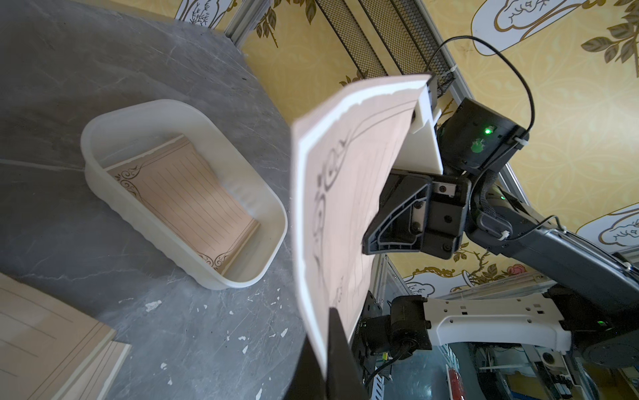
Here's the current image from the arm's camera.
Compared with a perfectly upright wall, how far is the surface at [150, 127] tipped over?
7 deg
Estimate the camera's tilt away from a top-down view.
59 deg
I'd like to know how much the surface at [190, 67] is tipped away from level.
0 deg
